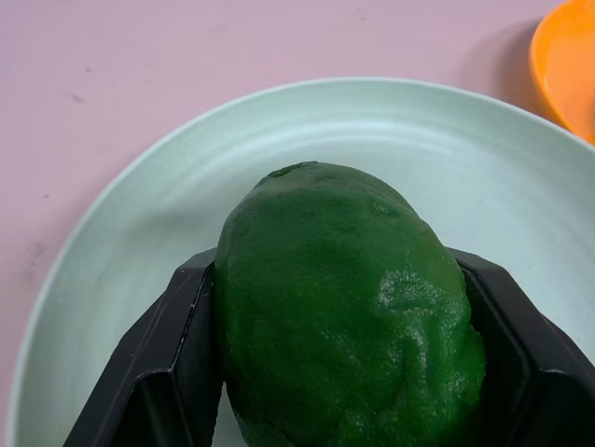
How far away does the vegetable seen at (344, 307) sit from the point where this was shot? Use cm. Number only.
6
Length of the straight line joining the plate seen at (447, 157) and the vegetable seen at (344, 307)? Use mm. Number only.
116
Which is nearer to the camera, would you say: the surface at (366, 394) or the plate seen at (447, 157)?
surface at (366, 394)
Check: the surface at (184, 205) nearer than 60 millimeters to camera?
Nope
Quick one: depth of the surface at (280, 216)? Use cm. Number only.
7
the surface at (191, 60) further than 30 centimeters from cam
Nope
